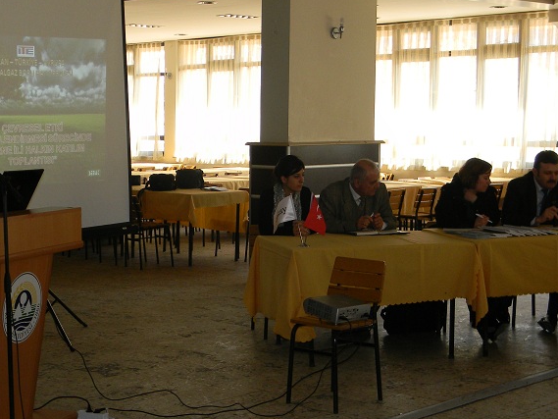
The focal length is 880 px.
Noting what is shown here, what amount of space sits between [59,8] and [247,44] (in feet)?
35.8

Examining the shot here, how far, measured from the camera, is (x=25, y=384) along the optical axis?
392cm

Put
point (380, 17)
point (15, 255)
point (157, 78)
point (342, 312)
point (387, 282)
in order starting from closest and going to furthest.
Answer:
1. point (15, 255)
2. point (342, 312)
3. point (387, 282)
4. point (380, 17)
5. point (157, 78)

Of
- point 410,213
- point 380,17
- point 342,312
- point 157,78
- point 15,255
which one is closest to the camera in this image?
point 15,255

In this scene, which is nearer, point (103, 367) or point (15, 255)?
point (15, 255)

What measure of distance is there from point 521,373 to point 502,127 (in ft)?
30.1

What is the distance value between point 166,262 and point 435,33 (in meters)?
7.07

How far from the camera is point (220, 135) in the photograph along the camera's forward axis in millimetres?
17639

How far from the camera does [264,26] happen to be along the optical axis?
9530mm

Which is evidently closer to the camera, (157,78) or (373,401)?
(373,401)

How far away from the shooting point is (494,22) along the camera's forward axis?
14100 mm

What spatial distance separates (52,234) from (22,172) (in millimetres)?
624

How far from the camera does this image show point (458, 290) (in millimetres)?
5753

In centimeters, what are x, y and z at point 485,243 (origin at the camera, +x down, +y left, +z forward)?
(22, -134, 581)

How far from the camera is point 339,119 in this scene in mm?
10031

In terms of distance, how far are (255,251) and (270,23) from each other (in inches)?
168

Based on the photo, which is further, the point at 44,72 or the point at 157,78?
the point at 157,78

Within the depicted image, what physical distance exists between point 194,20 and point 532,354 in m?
9.89

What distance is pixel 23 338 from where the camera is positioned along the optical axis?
3854mm

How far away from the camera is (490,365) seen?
223 inches

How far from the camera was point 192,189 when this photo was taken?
403 inches

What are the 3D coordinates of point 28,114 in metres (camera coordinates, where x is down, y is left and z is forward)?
(-0.67, 1.76, 6.13)

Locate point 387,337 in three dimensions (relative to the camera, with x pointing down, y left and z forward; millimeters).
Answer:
(923, -787, 6429)
